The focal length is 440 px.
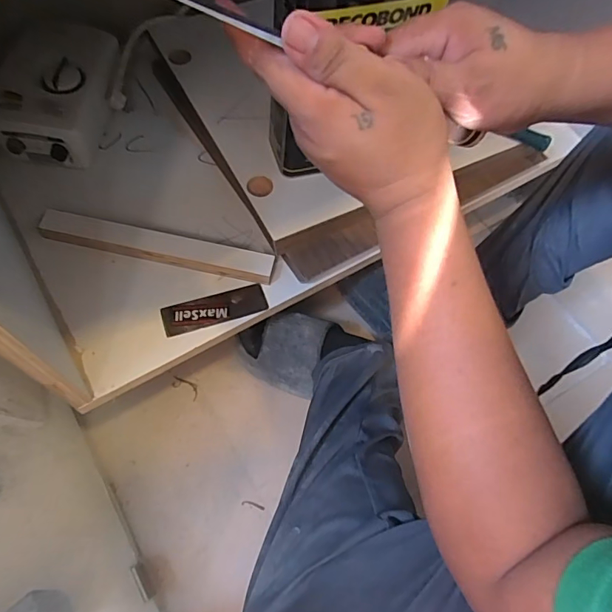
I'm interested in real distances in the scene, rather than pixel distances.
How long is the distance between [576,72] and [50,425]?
0.696 m

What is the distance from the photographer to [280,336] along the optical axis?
2.073 feet

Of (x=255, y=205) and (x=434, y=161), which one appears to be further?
(x=255, y=205)

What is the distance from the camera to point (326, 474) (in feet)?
1.296

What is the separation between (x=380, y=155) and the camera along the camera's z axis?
25.1 cm

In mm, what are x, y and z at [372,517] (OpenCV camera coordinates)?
(53, 170, 346)

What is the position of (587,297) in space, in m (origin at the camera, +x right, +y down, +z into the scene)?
(0.507, -0.011, 0.849)

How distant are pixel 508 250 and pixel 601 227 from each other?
0.097 metres

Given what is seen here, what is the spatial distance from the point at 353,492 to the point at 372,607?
106 mm

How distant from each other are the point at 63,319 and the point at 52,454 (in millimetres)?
218

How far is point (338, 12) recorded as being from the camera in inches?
17.57

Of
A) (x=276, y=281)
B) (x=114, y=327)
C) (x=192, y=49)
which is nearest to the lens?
(x=114, y=327)

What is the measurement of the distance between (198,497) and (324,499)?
0.288 m

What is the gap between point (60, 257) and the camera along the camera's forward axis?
1.902 feet

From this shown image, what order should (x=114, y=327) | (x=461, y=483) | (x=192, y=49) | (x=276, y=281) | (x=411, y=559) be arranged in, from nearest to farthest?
1. (x=461, y=483)
2. (x=411, y=559)
3. (x=114, y=327)
4. (x=276, y=281)
5. (x=192, y=49)

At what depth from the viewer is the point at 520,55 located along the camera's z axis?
282 millimetres

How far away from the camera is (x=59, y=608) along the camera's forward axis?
458 millimetres

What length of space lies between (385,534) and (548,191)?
46.5 cm

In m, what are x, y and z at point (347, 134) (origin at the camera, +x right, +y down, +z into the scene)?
(0.021, -0.090, 0.247)

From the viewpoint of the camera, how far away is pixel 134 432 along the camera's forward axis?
611 mm

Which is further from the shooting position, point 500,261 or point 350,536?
point 500,261

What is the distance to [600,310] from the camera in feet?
2.772

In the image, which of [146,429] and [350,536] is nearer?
[350,536]
